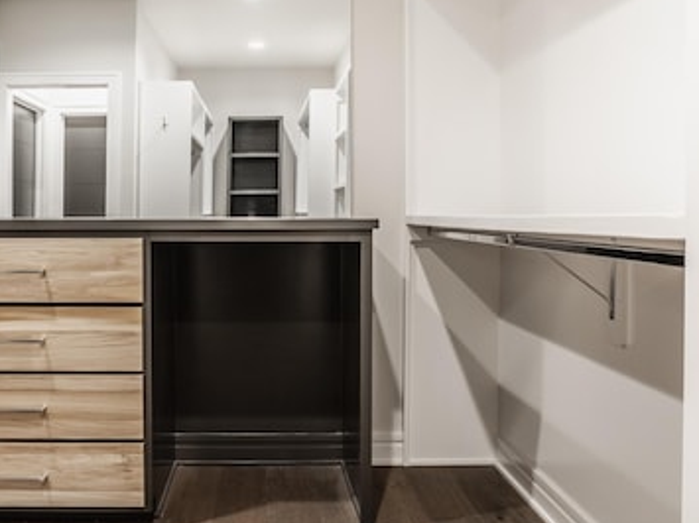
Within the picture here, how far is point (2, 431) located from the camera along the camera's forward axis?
1.69 metres

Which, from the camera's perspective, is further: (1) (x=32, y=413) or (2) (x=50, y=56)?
(2) (x=50, y=56)

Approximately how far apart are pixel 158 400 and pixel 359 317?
628mm

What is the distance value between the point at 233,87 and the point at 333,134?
1.19ft

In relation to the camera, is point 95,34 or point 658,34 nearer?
point 658,34

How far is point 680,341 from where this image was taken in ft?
4.60

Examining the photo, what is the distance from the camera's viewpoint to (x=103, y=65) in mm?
2169

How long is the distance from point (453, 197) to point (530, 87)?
0.43 metres

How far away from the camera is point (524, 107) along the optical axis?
216cm

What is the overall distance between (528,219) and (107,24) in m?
1.56

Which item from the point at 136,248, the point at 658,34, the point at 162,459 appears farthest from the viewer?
the point at 162,459

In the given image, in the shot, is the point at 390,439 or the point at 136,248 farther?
the point at 390,439

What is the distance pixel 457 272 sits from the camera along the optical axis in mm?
2378

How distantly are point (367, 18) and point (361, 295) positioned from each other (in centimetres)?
102

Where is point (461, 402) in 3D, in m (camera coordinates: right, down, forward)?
(0.36, 0.47, 2.40)

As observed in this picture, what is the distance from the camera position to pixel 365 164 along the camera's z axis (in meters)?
2.34

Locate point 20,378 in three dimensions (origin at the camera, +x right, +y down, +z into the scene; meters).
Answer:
(-0.83, 0.30, 1.70)

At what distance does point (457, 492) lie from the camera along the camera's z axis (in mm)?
2165

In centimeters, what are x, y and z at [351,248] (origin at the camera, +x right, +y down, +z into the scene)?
(0, -4, 213)

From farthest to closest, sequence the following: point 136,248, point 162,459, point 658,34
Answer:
point 162,459 → point 136,248 → point 658,34

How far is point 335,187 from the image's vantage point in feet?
7.59

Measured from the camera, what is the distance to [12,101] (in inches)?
85.2

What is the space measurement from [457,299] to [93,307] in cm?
120
